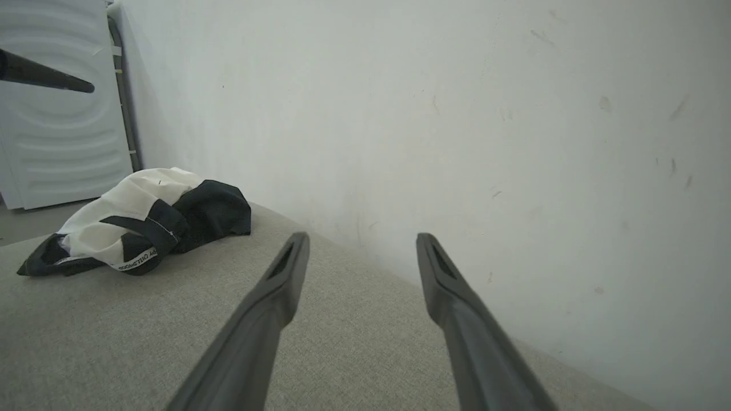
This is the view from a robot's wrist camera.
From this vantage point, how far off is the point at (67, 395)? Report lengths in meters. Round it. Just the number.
0.18
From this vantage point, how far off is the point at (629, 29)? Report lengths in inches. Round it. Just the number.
10
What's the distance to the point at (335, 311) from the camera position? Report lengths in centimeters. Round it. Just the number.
29
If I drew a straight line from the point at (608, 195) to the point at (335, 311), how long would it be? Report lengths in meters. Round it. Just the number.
0.32
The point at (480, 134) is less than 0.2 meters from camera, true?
No
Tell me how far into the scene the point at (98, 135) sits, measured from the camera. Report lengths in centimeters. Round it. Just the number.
120
